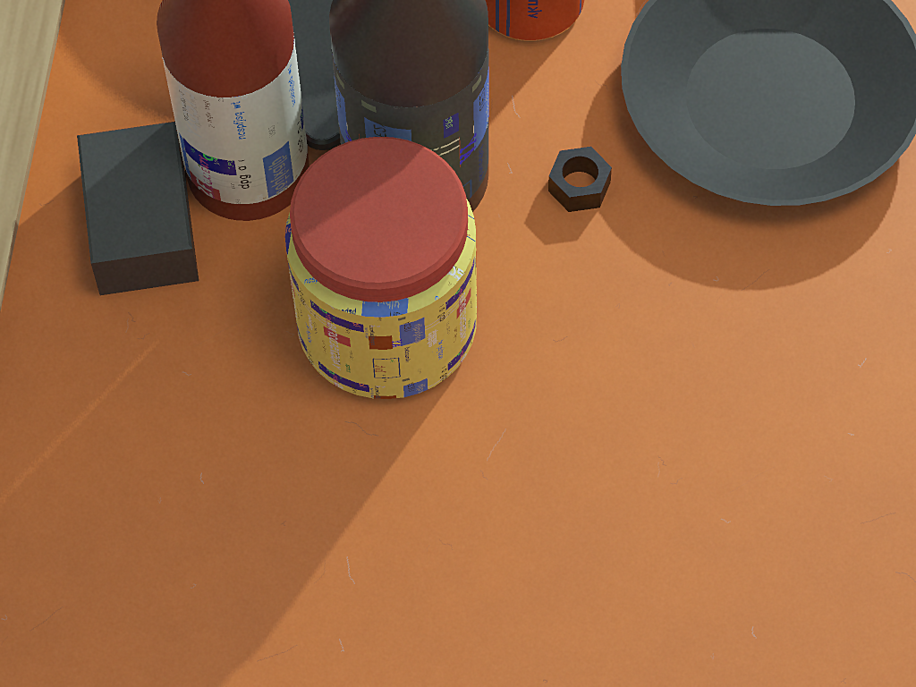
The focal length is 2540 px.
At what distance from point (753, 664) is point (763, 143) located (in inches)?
10.19

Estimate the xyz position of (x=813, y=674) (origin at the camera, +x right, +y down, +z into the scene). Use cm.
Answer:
(15.0, 14.0, 107.0)

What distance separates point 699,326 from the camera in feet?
3.774

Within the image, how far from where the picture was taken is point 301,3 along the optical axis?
1228 millimetres

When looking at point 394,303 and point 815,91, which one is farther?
point 815,91

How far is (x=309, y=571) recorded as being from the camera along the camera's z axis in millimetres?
1096

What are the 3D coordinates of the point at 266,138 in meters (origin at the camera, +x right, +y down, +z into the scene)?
(-0.085, -0.091, 1.125)

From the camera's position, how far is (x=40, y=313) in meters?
1.158

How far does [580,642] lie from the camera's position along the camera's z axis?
107.9 cm

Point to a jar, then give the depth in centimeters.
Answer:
(383, 267), 105.0 centimeters

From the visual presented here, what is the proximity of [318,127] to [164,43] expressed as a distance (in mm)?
130

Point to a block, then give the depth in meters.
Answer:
[137,208], 1.146 meters

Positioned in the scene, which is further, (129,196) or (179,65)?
(129,196)

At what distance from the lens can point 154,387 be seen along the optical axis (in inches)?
44.84

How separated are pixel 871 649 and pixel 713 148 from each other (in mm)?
256

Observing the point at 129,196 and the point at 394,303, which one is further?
the point at 129,196

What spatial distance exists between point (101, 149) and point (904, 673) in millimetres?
428

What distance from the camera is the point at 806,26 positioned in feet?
4.002

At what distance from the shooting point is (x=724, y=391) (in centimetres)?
113.4
